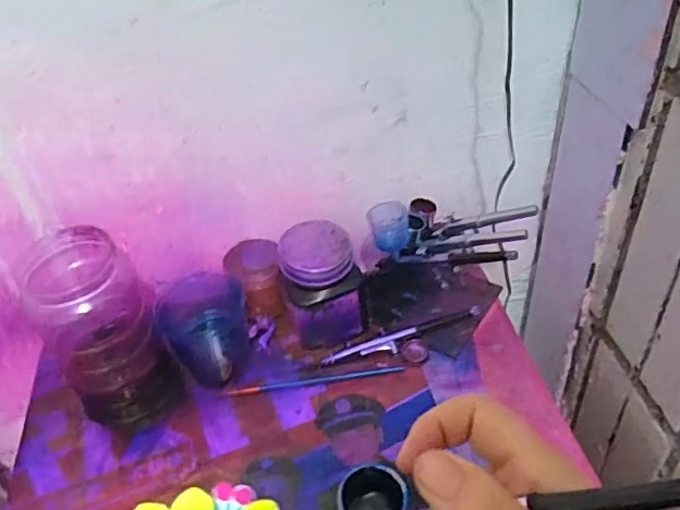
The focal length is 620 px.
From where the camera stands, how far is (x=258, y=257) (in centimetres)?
56.2

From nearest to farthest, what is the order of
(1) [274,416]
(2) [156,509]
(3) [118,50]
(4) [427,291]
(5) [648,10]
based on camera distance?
(2) [156,509], (5) [648,10], (3) [118,50], (1) [274,416], (4) [427,291]

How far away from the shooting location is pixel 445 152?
0.586m

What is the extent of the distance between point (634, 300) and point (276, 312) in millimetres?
319

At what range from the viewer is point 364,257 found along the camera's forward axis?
0.643m

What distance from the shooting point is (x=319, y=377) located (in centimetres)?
54.3

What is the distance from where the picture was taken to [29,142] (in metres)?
0.495

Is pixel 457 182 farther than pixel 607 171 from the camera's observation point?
Yes

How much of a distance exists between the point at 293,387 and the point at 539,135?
0.332m

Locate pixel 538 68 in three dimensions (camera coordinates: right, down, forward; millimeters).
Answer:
(177, -166, 548)

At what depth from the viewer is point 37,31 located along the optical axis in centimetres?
44.2

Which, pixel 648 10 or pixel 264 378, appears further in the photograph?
pixel 264 378

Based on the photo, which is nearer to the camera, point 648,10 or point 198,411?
point 648,10

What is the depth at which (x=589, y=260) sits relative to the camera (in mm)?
558

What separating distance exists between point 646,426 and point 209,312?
1.288 ft

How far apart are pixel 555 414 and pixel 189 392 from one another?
1.020ft

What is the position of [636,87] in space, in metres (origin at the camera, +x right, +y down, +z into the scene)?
(0.214, -0.120, 0.444)

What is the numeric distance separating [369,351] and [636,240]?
9.51 inches

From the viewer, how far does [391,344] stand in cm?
55.3

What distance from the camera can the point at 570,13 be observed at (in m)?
0.505

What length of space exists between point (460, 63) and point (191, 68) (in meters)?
0.226

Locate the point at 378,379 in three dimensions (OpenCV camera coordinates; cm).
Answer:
(3.3, 10.7, 52.9)

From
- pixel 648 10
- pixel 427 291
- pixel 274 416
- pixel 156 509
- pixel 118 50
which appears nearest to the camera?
pixel 156 509
